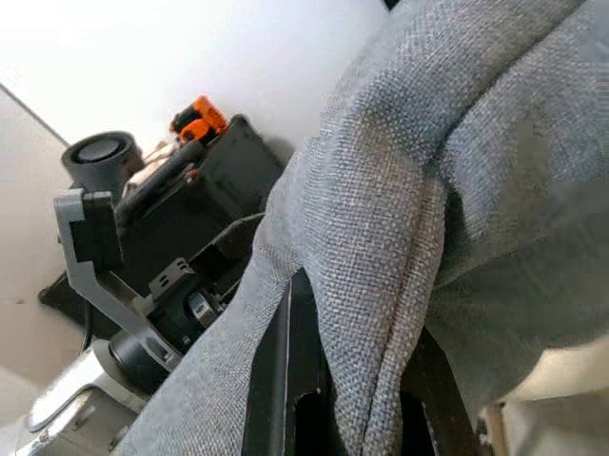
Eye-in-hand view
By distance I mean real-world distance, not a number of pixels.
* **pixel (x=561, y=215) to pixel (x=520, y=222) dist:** 1 centimetre
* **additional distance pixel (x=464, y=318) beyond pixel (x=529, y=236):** 3 centimetres
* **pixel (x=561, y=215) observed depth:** 8 centimetres
